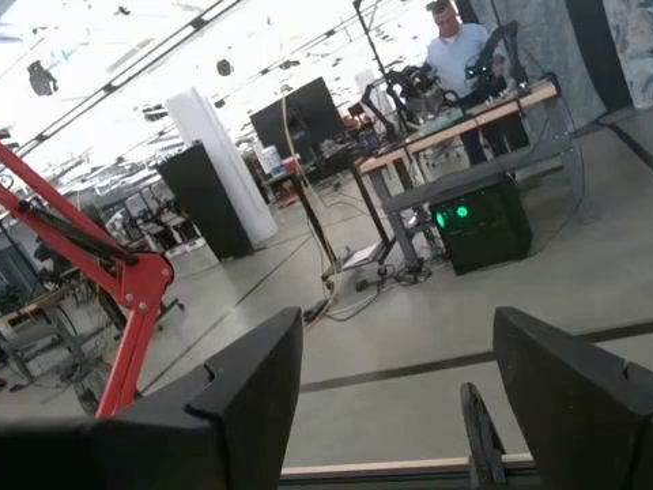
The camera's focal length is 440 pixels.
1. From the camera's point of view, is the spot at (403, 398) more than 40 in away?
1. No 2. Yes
2
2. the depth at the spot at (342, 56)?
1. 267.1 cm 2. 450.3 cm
2
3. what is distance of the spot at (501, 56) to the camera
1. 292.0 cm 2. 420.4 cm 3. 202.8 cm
1
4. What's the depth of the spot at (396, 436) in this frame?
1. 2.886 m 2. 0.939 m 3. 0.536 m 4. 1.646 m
4
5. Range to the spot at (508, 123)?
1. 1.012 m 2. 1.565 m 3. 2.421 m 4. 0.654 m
3
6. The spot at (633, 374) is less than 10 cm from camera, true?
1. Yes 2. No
1
